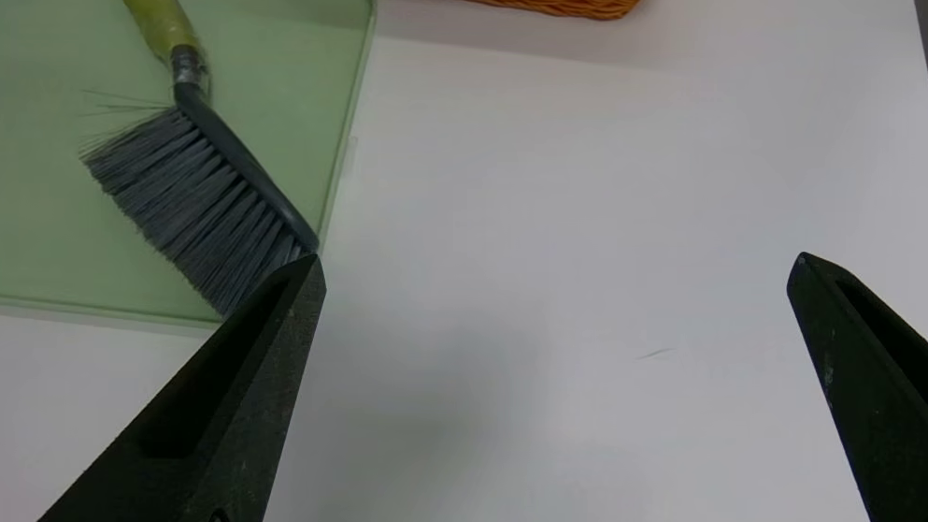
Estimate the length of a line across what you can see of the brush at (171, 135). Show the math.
Real span ≈ 7.0 cm
Endpoints: (97, 180), (213, 111)
Span in the image = √((213 - 97)² + (180 - 111)²) = 135 px
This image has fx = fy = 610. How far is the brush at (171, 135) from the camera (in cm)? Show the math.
Depth = focal length · real span / span in the image = 610 · 7.0 / 135 = 31.6 cm
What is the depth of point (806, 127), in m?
0.420
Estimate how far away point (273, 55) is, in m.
0.403
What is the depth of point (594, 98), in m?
0.414
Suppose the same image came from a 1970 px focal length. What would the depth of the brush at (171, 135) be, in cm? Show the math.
Depth = focal length · real span / span in the image = 1970 · 7.0 / 135 = 102.1 cm
